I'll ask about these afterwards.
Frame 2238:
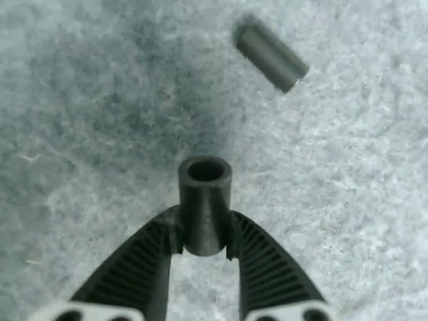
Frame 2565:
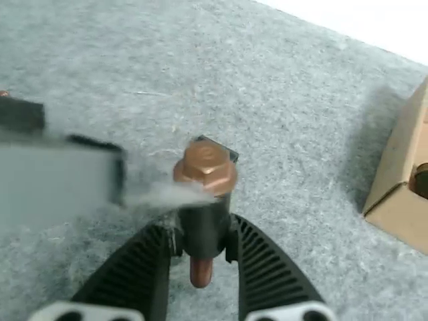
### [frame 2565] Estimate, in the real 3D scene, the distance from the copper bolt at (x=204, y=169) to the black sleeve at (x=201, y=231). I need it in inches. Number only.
1.0

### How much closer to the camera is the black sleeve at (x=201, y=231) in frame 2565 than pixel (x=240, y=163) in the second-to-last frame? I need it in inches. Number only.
2.1

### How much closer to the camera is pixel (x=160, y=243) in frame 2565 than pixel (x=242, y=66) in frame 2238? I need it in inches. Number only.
2.2

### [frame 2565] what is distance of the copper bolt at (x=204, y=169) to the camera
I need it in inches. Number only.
3.3

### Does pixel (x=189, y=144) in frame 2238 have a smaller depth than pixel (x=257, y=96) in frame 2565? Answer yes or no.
yes

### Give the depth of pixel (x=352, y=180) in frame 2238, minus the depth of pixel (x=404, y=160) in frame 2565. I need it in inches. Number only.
-1.8

